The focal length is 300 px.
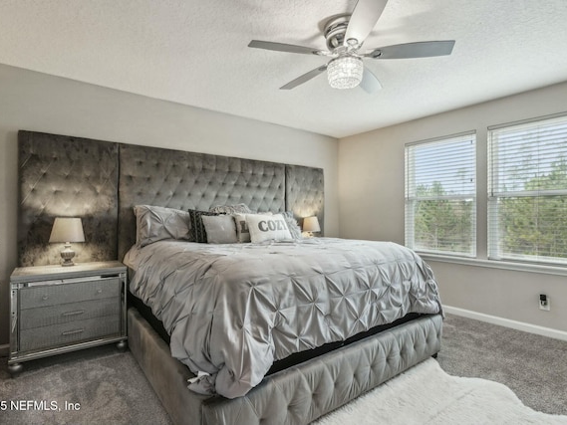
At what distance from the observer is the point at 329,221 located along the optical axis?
198 inches

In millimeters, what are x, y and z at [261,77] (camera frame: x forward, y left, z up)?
(2852, 203, 1267)

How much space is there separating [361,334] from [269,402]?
2.56 ft

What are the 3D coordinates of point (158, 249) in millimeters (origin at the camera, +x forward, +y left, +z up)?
(2551, 1033, -306)

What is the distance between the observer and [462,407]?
1.83 m

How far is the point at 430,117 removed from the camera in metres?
3.93

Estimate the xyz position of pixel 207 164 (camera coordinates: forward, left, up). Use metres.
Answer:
(3.64, 0.90, 0.57)

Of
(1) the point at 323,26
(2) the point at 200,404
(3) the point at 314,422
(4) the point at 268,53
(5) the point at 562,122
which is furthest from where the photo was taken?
(5) the point at 562,122

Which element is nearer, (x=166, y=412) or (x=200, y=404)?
(x=200, y=404)

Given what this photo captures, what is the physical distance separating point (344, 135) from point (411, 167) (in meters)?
1.28

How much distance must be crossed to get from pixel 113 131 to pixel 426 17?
296 cm

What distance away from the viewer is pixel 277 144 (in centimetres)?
439

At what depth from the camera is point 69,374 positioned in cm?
226

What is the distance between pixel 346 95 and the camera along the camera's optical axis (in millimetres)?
3269

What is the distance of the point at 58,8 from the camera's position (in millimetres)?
1919

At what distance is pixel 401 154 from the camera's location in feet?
14.0

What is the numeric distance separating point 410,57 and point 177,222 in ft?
8.14

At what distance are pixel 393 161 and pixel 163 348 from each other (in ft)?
12.2

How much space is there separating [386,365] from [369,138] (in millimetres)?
3474

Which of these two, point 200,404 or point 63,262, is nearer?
point 200,404

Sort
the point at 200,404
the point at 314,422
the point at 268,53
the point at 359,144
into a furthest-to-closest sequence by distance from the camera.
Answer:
1. the point at 359,144
2. the point at 268,53
3. the point at 314,422
4. the point at 200,404

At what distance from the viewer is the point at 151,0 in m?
1.84
